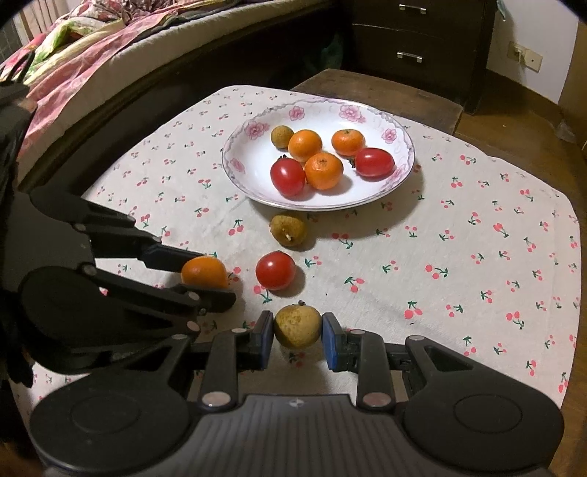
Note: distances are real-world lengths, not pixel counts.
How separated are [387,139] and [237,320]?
23.3cm

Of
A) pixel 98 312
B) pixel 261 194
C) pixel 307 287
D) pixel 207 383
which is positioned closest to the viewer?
pixel 207 383

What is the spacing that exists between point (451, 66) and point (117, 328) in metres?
1.10

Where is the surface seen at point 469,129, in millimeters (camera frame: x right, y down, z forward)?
(601, -434, 730)

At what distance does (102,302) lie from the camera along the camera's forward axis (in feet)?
0.32

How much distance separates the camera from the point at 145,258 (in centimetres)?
16.8

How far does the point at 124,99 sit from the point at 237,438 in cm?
49.3

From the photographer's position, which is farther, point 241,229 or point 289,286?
point 241,229

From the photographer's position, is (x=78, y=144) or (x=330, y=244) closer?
(x=330, y=244)

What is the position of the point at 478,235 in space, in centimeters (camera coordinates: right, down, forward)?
(16.7, -1.8, 20.9)

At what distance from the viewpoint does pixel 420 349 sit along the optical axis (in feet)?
0.27

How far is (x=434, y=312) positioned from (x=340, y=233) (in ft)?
0.33

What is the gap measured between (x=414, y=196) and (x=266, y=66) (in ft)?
1.93

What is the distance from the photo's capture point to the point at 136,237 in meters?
0.16

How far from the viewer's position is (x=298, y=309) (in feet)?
0.47

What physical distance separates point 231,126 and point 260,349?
0.33 m

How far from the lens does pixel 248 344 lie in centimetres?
10.4

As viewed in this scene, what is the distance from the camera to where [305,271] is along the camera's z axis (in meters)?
0.21

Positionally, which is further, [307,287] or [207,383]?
[307,287]

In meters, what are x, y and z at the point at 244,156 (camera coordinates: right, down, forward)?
(-0.054, -0.104, 0.272)

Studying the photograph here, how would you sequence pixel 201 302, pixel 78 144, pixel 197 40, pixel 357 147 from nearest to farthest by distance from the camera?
pixel 201 302 → pixel 357 147 → pixel 78 144 → pixel 197 40

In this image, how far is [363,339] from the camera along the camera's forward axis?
0.10 m

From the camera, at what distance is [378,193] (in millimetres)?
204
